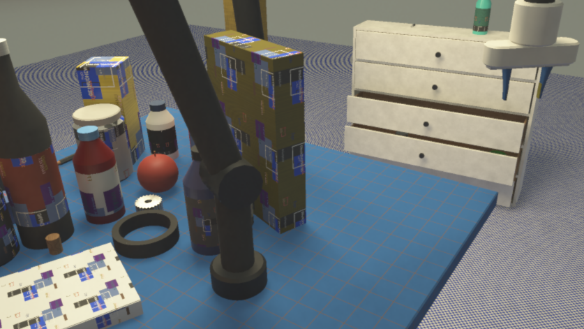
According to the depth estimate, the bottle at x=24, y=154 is 70.8 centimeters from the camera.
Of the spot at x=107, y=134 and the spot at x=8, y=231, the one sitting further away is the spot at x=107, y=134.
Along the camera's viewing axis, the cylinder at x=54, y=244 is 75.1 centimeters out.
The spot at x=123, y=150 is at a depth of 94.1 centimeters.
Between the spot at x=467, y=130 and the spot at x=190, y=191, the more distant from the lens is the spot at x=467, y=130.
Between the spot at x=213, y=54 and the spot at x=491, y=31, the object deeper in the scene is the spot at x=491, y=31.
